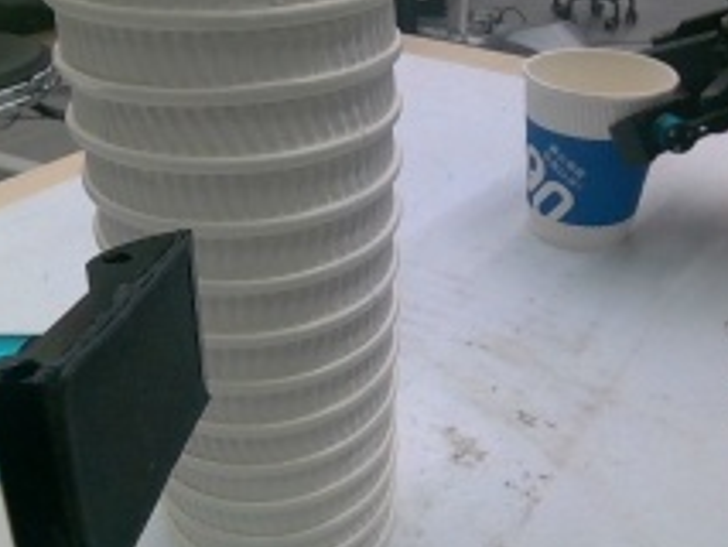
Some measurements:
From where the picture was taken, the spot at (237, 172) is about 15.2 cm away.
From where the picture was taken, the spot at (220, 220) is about 15.9 cm away.
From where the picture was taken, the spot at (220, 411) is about 19.1 cm away.
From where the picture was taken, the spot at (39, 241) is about 42.5 cm away.
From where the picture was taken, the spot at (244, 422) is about 19.3 cm away.
